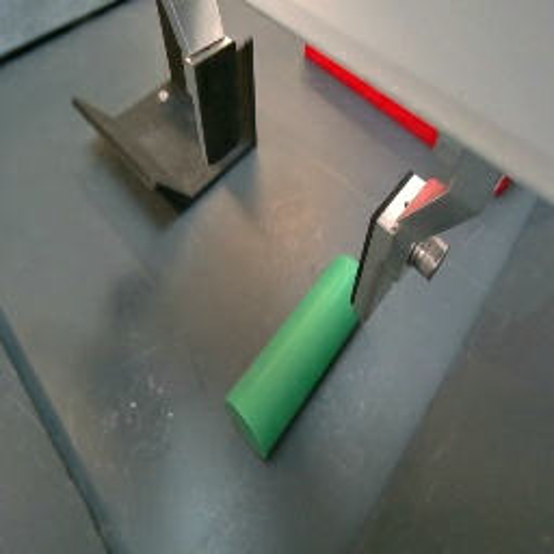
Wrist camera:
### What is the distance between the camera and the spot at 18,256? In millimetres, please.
259

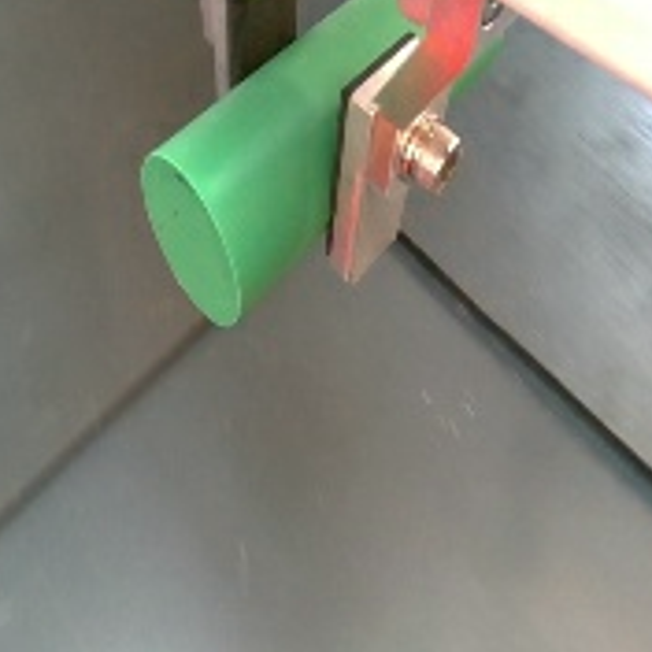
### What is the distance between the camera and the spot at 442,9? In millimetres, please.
105

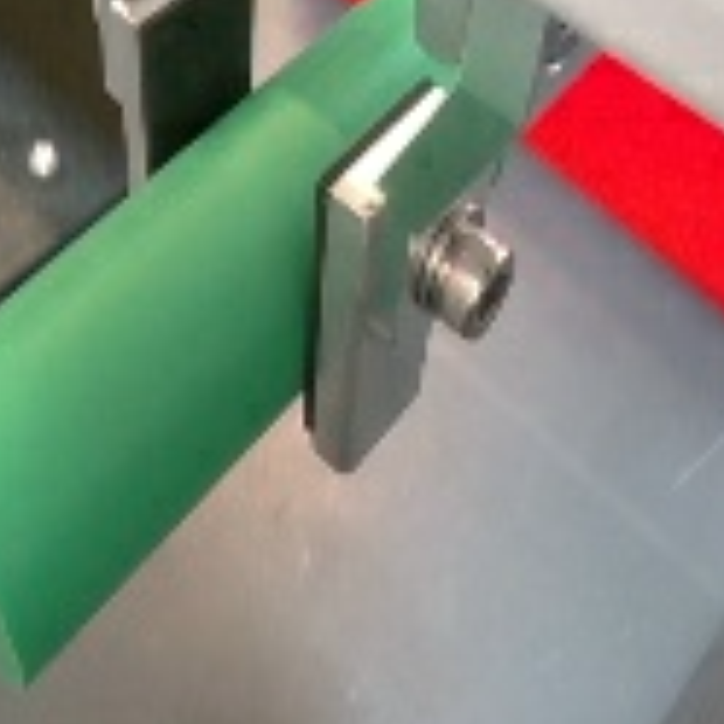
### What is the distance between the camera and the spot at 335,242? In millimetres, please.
120

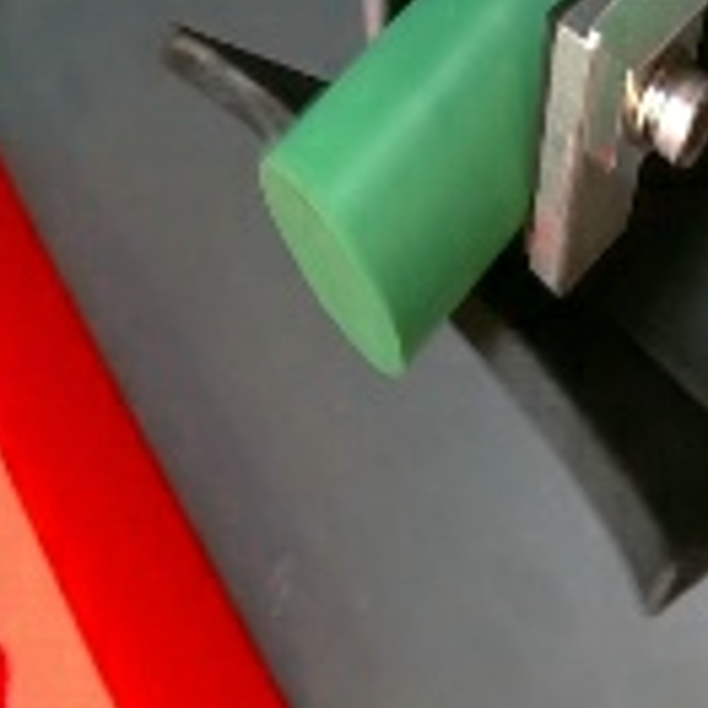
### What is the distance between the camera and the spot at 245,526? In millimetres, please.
261

